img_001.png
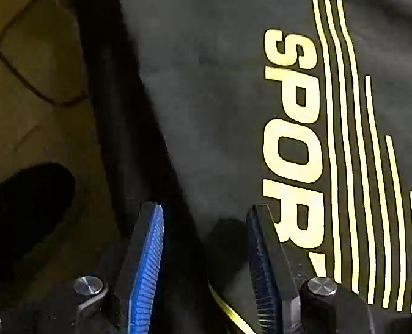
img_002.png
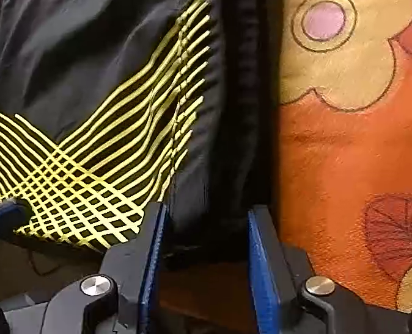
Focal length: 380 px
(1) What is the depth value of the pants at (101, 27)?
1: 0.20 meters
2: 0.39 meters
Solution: 1
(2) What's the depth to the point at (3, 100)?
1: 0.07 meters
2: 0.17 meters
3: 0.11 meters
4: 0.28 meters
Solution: 4
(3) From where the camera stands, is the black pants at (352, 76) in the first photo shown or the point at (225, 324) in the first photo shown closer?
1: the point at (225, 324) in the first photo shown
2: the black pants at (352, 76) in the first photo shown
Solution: 1
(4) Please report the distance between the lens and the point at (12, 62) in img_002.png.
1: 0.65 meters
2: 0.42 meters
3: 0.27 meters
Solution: 3
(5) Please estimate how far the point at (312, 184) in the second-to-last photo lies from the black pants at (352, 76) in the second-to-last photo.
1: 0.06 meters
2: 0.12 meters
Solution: 1
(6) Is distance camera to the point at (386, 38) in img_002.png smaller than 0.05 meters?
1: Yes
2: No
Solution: 2
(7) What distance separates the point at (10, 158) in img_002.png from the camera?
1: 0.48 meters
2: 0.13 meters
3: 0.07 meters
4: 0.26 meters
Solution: 4
